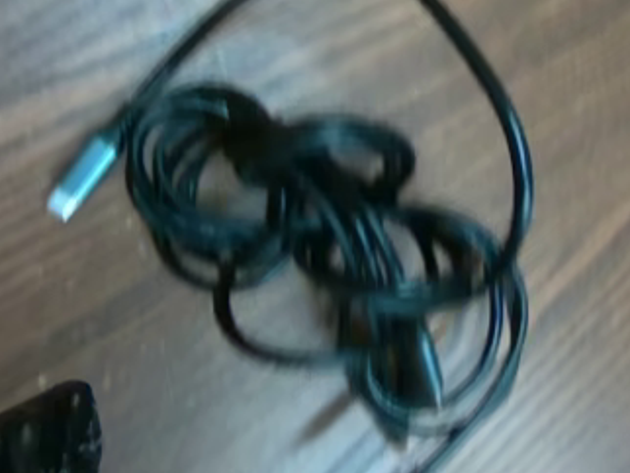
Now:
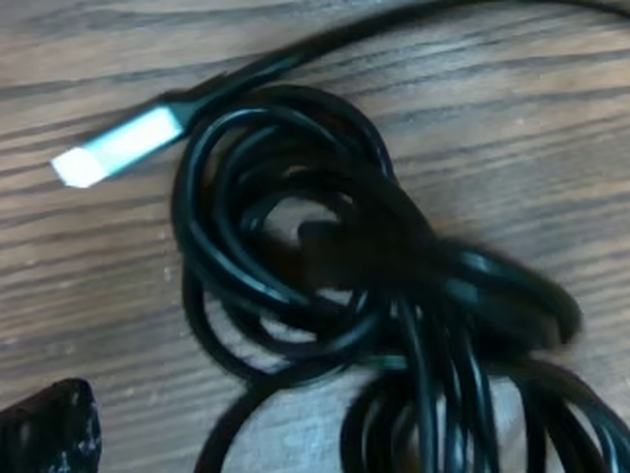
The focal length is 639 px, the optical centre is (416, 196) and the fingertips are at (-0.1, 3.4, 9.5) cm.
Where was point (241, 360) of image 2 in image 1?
[213, 287]
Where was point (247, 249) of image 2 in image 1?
[194, 207]
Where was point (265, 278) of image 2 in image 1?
[213, 221]
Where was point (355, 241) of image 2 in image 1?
[258, 144]
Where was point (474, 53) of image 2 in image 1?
[294, 26]
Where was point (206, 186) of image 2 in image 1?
[149, 176]
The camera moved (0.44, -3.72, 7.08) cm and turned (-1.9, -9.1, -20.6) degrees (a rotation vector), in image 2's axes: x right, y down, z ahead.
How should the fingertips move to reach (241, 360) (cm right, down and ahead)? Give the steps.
In image 1: (213, 287)
Lens distortion: small
With the camera's turn undone = (213, 287) rotated by (1.9, 9.1, 20.6) degrees = (304, 206)
Disparity in y = 206 - 360 = -154 px
Pixels from centre = 206 - 196 = 10 px
Depth = (focal length × move down - pixels from centre × move ahead) / disparity = (639 × (-3.72) - 10 × 7.08) / (-154) = (-2377.08 - 70.8) / (-154) = -2447.88 / (-154) = 15.9 cm
Right of the camera = (x - centre x) × depth / focal length = (241 - 416) × 15.9 / 639 = -4.4 cm
Down from the camera = (y - centre y) × depth / focal length = (360 - 196) × 15.9 / 639 = 4.1 cm
Offset = (right, down, depth) - fingertips = (-4.4, 4.1, 15.9) - (-0.1, 3.4, 9.5) = (-4.3, 0.7, 6.4) cm
Between the fingers? no
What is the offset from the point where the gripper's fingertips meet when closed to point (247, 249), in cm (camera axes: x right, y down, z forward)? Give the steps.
In image 1: (194, 207)
Lens distortion: small
With the camera's turn undone = (194, 207) rotated by (1.9, 9.1, 20.6) degrees = (314, 128)
Disparity in y = 128 - 249 = -121 px
Pixels from centre = 128 - 196 = -68 px
Depth = (focal length × move down - pixels from centre × move ahead) / disparity = (639 × (-3.72) - (-68) × 7.08) / (-121) = (-2377.08 - (-481.44)) / (-121) = -1895.64 / (-121) = 15.7 cm
Right of the camera = (x - centre x) × depth / focal length = (247 - 416) × 15.7 / 639 = -4.2 cm
Down from the camera = (y - centre y) × depth / focal length = (249 - 196) × 15.7 / 639 = 1.3 cm
Offset = (right, down, depth) - fingertips = (-4.2, 1.3, 15.7) - (-0.1, 3.4, 9.5) = (-4.1, -2.1, 6.2) cm
Between the fingers? no
